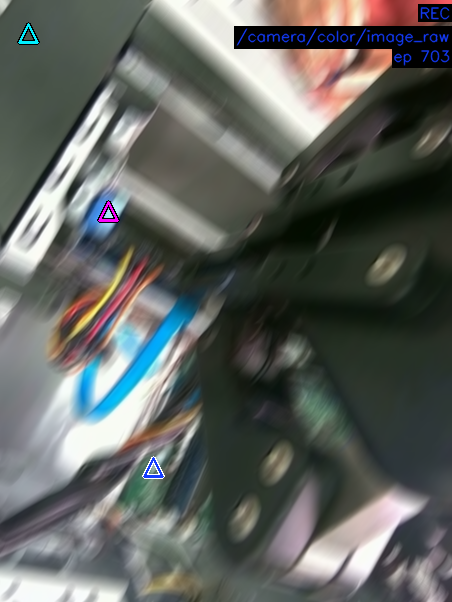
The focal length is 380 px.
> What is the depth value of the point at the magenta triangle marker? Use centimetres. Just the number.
15.4
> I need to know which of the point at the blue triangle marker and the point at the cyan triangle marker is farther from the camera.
point at the blue triangle marker
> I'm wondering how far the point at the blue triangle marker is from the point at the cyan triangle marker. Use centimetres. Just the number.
29.7
